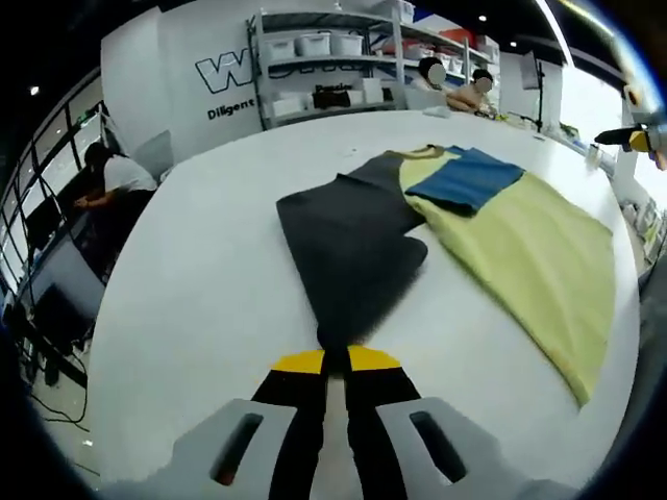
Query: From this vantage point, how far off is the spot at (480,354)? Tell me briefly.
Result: The camera is separated from the spot at (480,354) by 4.2 inches.
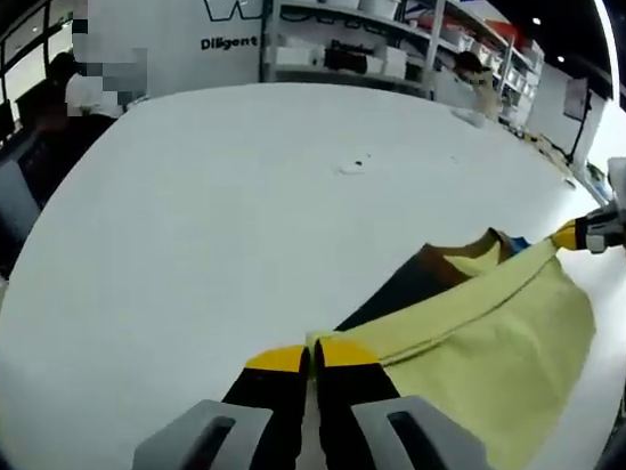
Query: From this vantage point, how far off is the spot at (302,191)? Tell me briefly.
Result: The camera is separated from the spot at (302,191) by 9.9 inches.
